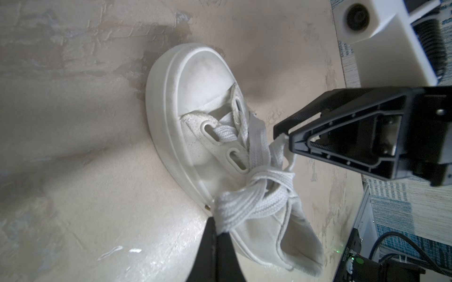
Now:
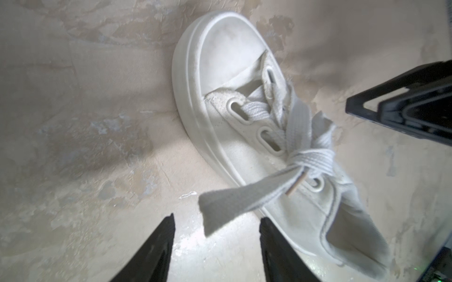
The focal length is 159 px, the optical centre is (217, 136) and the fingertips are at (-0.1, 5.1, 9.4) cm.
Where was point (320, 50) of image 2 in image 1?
[245, 68]
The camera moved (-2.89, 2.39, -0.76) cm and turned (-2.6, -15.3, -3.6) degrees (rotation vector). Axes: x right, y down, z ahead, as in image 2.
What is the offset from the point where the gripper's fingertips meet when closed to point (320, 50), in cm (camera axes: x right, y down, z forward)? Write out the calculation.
In image 1: (245, 68)
Lens distortion: small, but non-square pixels can throw off triangulation
Depth ≈ 21.8 cm
Right of the camera ≈ 14.4 cm
Down from the camera ≈ -11.1 cm
From the fingertips = (right, down, depth) - fingertips = (14.4, -11.1, 21.8) - (-0.1, 5.1, 9.4) = (14.5, -16.2, 12.4) cm
Between the fingers? no
